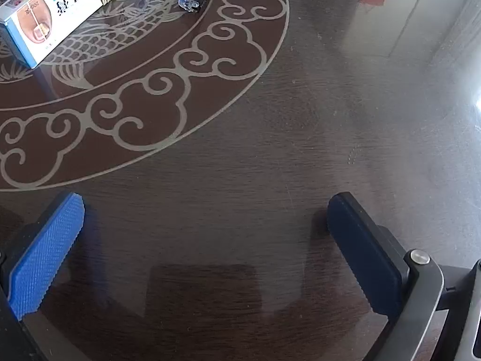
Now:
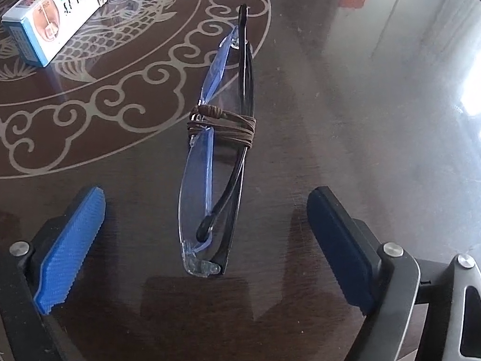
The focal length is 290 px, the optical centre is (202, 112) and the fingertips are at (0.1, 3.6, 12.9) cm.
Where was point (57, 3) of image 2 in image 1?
[48, 3]
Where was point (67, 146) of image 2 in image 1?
[59, 160]
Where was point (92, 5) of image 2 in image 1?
[93, 3]
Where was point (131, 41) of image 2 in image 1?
[134, 43]
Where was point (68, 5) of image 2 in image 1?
[63, 4]
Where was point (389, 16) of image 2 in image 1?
[409, 15]
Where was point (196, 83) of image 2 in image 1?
[202, 95]
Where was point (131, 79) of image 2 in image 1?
[130, 88]
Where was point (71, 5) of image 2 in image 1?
[66, 4]
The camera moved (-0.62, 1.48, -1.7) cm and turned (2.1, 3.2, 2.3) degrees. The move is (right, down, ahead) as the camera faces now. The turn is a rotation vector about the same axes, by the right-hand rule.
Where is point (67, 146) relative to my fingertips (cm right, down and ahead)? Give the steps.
Match in image 1: (59, 160)
Lens distortion: too large to triangulate
Estimated depth ≈ 15.1 cm
Right of the camera ≈ -7.6 cm
Down from the camera ≈ 1.9 cm
From the fingertips = (right, down, depth) − fingertips = (-7.6, 1.9, 15.1) − (0.1, 3.6, 12.9) = (-7.7, -1.7, 2.2) cm
Between the fingers? no
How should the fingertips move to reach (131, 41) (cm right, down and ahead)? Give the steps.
Match in image 1: (134, 43)
Lens distortion: small
Corrected for the turn = (134, 43) rotated by (-2.1, -3.2, -2.3) degrees = (115, 56)
Disparity in x = 115 − 131 = -16 px
Pixels from centre = 115 − 202 = -87 px
Depth = (focal length × move right − pixels from centre × move ahead) ÷ disparity = (290 × (-0.62) − (-87) × (-1.7)) ÷ (-16) = (-179.8 − 147.9) ÷ (-16) = -327.7 ÷ (-16) = 20.5 cm
Right of the camera ≈ -5.2 cm
Down from the camera ≈ -5.3 cm
From the fingertips = (right, down, depth) − fingertips = (-5.2, -5.3, 20.5) − (0.1, 3.6, 12.9) = (-5.3, -8.9, 7.6) cm
Between the fingers? no
